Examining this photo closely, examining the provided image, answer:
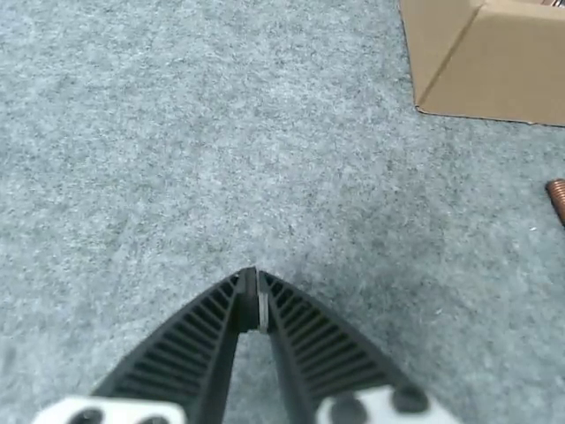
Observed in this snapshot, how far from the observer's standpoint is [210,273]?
0.567ft

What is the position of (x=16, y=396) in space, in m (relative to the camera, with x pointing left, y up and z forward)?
(0.097, -0.067, 0.145)

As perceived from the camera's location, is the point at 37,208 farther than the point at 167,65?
No

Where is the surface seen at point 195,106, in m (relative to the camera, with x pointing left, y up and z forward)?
(0.044, 0.055, 0.208)

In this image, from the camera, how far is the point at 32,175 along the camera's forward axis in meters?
0.18

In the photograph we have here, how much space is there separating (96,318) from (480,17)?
20.6cm

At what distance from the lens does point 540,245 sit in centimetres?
19.6

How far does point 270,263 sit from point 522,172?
145mm

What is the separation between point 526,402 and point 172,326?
0.501ft

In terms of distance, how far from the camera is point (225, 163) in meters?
0.20

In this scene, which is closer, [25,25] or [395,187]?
[395,187]

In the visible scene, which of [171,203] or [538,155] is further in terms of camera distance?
[538,155]

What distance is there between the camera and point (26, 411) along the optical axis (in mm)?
144

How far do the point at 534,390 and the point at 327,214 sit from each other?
115 mm

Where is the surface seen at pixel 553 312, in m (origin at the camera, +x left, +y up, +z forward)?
(-0.125, -0.046, 0.183)

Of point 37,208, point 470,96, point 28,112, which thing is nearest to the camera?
point 37,208

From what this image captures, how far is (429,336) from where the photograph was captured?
6.77 inches

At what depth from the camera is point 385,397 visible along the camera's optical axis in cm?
7.6

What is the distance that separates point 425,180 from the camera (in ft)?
0.67

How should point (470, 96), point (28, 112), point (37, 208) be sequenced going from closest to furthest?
point (37, 208) → point (28, 112) → point (470, 96)

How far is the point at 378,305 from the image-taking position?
175mm

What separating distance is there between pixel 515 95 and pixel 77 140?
228 mm

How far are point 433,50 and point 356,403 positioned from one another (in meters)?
0.19
